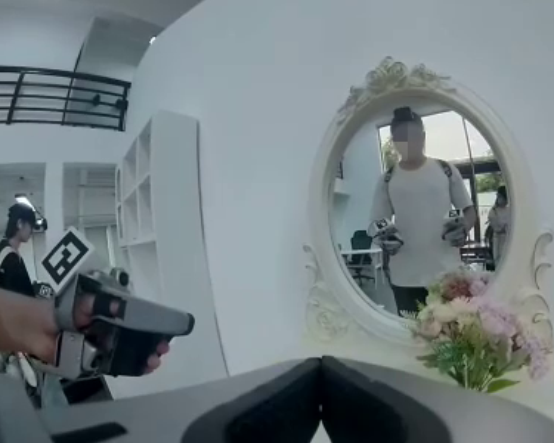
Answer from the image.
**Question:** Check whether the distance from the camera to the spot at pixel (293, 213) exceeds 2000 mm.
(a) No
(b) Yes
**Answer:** (a)

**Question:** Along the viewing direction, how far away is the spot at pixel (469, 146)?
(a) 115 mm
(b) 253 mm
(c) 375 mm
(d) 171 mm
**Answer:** (c)

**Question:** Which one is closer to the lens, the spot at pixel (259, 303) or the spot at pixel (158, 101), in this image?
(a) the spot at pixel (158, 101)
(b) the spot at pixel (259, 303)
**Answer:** (b)

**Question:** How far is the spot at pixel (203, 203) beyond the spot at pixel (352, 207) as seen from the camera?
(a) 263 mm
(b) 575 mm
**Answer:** (b)

